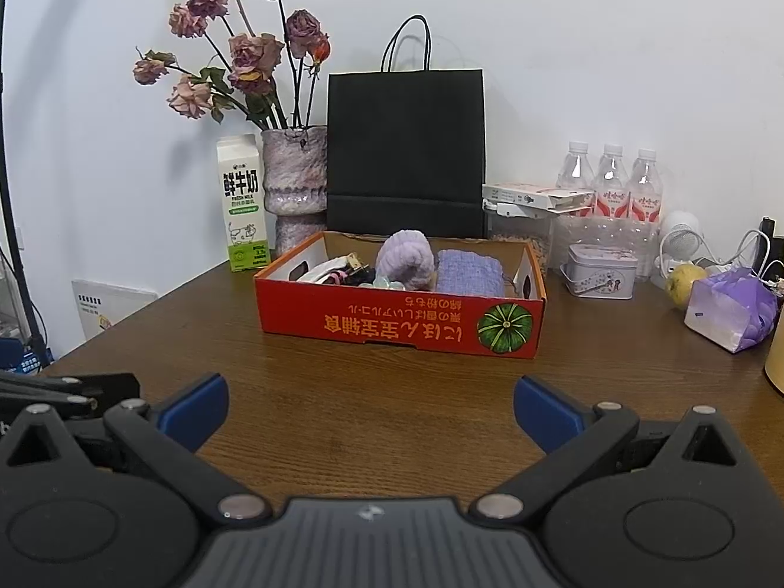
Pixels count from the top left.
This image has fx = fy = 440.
1. Keeping the camera still, which direction would the white carton located at (238, 158) have to move to be centred left-to-right in the image? Choose left or right.
1: left
2: right
2
2. Relative to the white carton located at (238, 158), which way is the yellow fruit located at (682, 280) in the photo: right or left?
1: left
2: right
2
3. The yellow fruit located at (682, 280) remains still. In the picture, must the black paper bag located at (406, 134) travel down or up to get to it?
1: down
2: up
1
